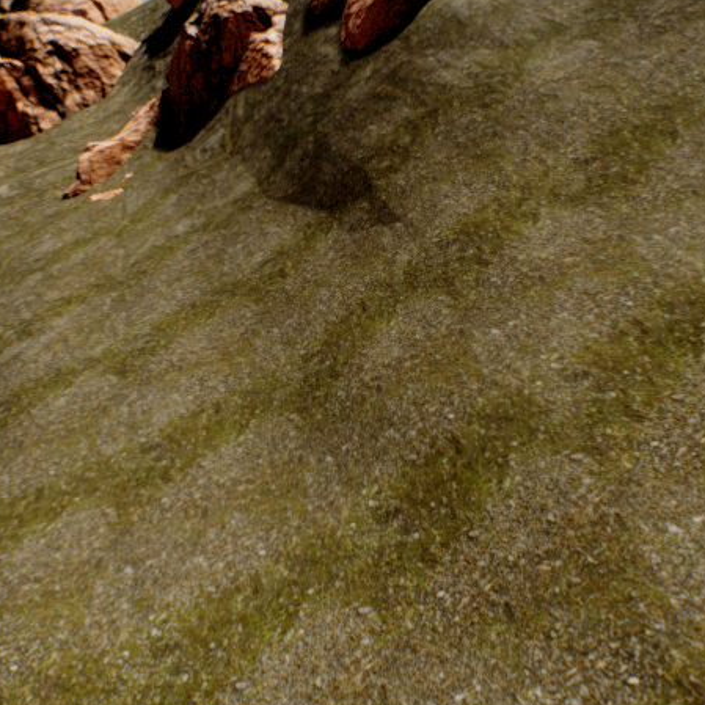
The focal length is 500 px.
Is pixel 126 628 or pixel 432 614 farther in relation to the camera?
pixel 126 628

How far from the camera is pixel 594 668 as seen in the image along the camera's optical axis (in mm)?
4940

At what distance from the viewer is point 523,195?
850cm

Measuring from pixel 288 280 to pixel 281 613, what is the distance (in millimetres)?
6028

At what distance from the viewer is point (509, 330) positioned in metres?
7.22

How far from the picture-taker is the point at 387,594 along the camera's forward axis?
19.9 ft

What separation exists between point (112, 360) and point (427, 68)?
943 cm

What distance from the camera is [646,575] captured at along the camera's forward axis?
5090mm

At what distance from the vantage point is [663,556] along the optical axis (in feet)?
16.8

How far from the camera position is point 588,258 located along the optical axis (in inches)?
295

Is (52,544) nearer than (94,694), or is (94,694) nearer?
(94,694)

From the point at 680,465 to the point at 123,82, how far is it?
3071cm

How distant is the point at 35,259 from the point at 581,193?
1529 cm

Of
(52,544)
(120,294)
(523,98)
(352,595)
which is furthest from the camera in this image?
(120,294)

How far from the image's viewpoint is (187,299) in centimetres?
1134

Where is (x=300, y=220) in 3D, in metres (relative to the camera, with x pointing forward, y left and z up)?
(11.22, 1.15, 3.04)

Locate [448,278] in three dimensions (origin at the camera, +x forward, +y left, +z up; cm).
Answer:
(820, -162, 126)

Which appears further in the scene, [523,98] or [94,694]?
[523,98]

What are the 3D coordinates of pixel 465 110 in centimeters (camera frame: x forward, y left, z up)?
(989, -238, 510)

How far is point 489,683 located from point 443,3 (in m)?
13.4

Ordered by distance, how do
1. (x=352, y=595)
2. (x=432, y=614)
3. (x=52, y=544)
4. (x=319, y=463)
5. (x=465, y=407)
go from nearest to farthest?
1. (x=432, y=614)
2. (x=352, y=595)
3. (x=465, y=407)
4. (x=319, y=463)
5. (x=52, y=544)

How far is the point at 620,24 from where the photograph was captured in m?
9.79

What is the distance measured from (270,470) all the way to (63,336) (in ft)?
23.4
